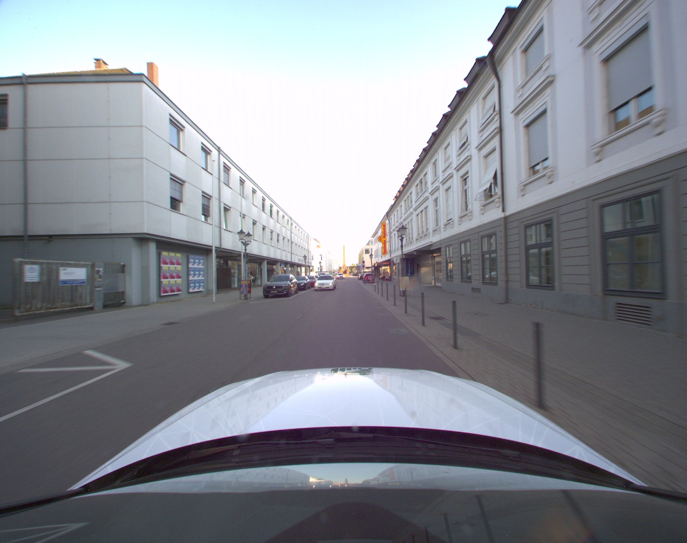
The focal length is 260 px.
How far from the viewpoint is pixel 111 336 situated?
22.6 ft

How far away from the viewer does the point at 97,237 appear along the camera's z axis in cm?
1303

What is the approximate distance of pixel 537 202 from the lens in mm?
9421

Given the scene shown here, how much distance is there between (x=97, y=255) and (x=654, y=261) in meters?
21.1

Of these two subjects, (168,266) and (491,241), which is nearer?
(491,241)

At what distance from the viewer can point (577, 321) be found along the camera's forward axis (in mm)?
6972

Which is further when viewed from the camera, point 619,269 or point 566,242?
point 566,242

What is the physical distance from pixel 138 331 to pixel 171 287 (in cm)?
933

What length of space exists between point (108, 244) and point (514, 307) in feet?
62.6

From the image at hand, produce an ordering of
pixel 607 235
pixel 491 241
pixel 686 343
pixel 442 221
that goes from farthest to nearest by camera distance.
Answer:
pixel 442 221
pixel 491 241
pixel 607 235
pixel 686 343

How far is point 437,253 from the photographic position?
84.2ft

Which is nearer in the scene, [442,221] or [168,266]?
[168,266]

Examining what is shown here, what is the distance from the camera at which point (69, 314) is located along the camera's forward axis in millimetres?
10424

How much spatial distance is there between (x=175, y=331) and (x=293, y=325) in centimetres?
338

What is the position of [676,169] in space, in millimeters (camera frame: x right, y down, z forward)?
(6954, -2113, 5453)

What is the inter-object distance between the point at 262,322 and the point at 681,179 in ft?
35.0

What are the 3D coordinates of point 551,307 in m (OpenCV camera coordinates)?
(7.04, 1.30, 8.90)

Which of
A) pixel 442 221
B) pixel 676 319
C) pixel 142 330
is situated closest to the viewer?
pixel 676 319

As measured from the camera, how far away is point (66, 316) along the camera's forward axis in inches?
388

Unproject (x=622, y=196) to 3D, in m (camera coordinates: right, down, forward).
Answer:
(6.98, -1.83, 6.53)

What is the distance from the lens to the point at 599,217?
281 inches

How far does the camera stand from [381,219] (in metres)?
48.3

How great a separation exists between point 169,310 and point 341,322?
8.85 m
